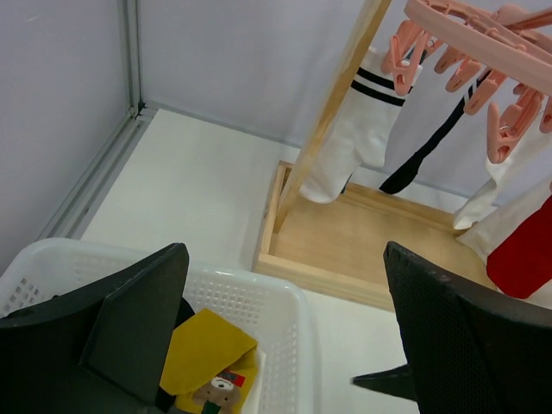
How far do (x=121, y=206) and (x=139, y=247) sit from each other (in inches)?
3.43

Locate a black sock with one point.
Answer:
(423,155)

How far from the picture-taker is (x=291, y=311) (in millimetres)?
439

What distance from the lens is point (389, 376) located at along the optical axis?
0.276m

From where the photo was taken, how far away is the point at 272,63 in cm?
67.9

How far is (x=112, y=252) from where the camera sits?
0.407 meters

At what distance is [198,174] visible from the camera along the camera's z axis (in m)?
0.661

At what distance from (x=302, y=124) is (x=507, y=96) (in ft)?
1.336

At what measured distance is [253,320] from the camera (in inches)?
18.92

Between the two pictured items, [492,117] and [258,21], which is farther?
[258,21]

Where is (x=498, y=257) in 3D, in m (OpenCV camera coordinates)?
(0.354, 0.081, 0.540)

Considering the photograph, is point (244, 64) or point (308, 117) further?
point (308, 117)

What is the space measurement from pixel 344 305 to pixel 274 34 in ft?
1.681

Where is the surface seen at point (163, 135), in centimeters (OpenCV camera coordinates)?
(-24.4, -14.9, 69.9)

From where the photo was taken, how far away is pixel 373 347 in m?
0.535

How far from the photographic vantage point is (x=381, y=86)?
1.377 ft

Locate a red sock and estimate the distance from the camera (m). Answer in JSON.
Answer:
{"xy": [522, 250], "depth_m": 0.498}

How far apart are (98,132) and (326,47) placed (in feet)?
1.544

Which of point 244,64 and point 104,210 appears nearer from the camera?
point 104,210
